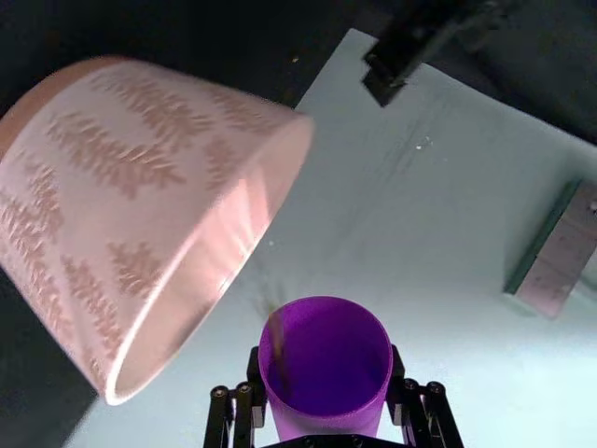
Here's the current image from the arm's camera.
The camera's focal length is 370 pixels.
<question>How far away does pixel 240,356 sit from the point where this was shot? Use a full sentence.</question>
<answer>Pixel 240,356 appears at a camera distance of 71.8 centimeters.</answer>
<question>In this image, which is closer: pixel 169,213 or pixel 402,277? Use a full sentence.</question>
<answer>In the comparison between pixel 169,213 and pixel 402,277, the closer to the camera is pixel 169,213.</answer>
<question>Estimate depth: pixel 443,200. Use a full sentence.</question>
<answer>The range from the camera to pixel 443,200 is 73.8 centimeters.</answer>
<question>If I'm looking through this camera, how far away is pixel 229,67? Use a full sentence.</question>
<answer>In camera coordinates, pixel 229,67 has a depth of 23.9 centimeters.</answer>
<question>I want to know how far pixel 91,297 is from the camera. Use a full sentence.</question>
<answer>Looking through the camera, pixel 91,297 is about 9.7 centimeters away.</answer>
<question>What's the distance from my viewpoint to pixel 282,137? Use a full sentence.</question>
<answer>The camera is separated from pixel 282,137 by 11.3 centimeters.</answer>
